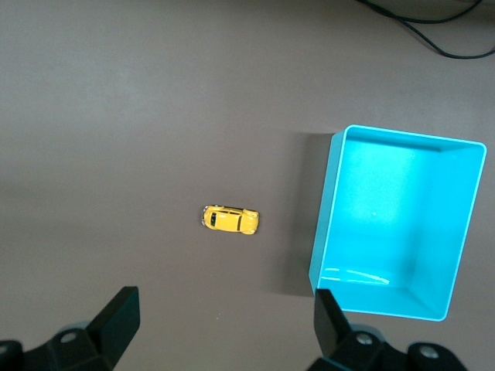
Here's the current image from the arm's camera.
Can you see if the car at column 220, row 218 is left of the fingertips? yes
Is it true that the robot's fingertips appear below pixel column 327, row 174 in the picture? yes
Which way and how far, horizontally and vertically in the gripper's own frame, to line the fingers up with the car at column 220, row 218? left: 1.5 inches, then down: 1.8 inches
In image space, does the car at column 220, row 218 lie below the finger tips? no
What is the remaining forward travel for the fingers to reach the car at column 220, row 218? approximately 15.7 inches
